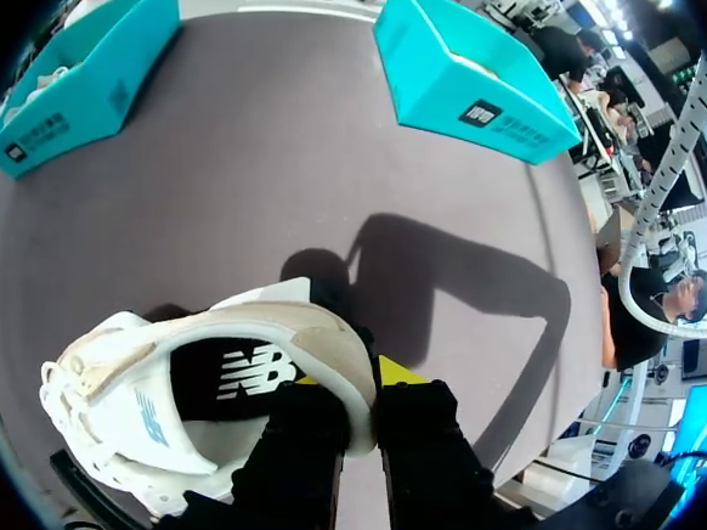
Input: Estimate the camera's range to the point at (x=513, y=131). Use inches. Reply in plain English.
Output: The range from the camera to the point at (x=513, y=131) is 12.7 inches.
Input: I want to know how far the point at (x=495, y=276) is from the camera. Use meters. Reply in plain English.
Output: The point at (x=495, y=276) has a depth from the camera of 0.335 meters.
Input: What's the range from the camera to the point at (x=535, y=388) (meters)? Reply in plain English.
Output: The z-distance from the camera to the point at (x=535, y=388) is 0.337 meters.
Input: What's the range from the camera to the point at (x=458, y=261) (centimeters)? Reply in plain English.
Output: In camera coordinates, the point at (x=458, y=261) has a depth of 31.7 centimeters.
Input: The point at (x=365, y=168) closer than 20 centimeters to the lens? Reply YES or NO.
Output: NO
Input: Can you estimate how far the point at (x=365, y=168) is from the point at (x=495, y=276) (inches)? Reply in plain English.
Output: The point at (x=495, y=276) and the point at (x=365, y=168) are 9.4 inches apart.
